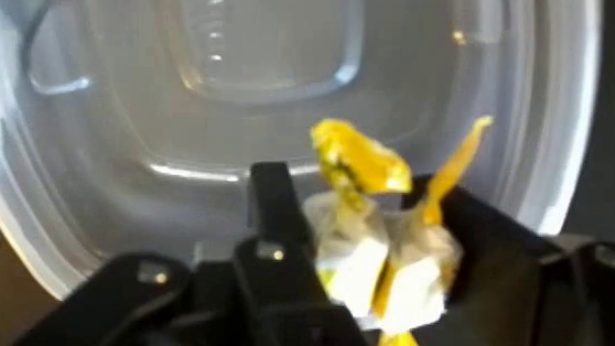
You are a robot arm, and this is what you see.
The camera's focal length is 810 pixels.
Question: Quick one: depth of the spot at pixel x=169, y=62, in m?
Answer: Around 0.265 metres.

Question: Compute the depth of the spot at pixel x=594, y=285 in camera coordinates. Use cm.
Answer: Roughly 11.8 centimetres from the viewpoint.

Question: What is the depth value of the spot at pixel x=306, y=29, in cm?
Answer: 26.0 centimetres, roughly.

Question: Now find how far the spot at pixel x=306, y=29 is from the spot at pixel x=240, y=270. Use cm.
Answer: About 15.0 centimetres apart.

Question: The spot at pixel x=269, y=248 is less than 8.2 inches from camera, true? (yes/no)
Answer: yes

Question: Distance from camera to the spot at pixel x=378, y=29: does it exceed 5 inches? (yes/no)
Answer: yes

